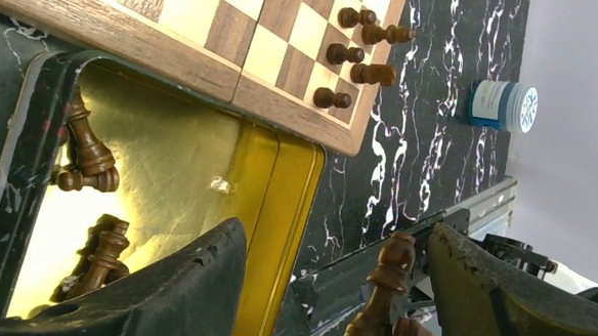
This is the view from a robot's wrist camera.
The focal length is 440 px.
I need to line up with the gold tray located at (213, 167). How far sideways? Left by 8.5cm
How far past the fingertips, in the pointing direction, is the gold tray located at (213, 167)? 11.5cm
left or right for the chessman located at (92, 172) Left
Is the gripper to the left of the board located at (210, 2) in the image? No
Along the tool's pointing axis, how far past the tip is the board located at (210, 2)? 15.3cm
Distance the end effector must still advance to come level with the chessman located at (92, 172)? 6.4cm
